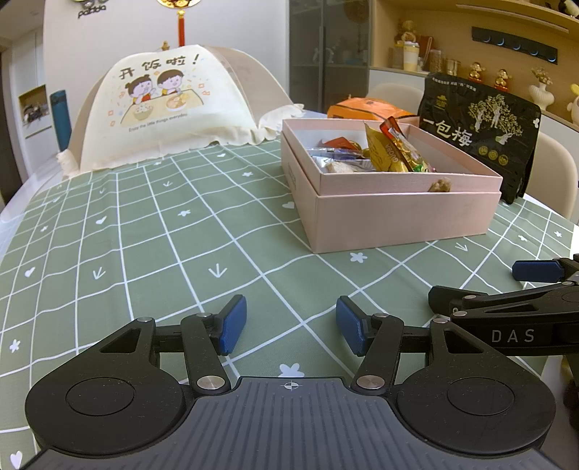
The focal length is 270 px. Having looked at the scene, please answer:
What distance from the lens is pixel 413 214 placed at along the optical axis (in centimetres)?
20.6

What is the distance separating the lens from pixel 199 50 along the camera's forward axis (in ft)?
1.527

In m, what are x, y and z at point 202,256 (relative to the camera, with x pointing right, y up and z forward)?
(-0.071, -0.015, 0.211)

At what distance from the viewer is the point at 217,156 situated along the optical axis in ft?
1.350

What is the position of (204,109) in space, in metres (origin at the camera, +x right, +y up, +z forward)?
(-0.161, 0.241, 0.449)

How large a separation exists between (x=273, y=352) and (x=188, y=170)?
307mm

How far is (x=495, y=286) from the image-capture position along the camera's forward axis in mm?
176

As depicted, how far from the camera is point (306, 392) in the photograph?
58 millimetres

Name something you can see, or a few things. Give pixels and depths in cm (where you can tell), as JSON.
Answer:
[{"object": "pink box", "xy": [398, 221], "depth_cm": 20.8}, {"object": "orange packet", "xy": [369, 108], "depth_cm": 41.9}, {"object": "mesh food cover", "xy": [163, 105]}, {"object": "tall black snack bag", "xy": [481, 130], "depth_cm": 32.5}]

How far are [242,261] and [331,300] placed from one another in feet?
0.246

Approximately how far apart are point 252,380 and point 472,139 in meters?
0.458

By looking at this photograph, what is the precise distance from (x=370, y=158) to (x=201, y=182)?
208 mm

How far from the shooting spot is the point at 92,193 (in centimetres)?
32.3

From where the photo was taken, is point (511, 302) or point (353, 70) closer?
point (511, 302)

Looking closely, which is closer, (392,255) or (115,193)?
(392,255)

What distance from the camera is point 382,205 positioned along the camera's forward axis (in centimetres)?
19.7

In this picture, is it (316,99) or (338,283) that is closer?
(338,283)

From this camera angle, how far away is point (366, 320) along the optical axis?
4.16 inches
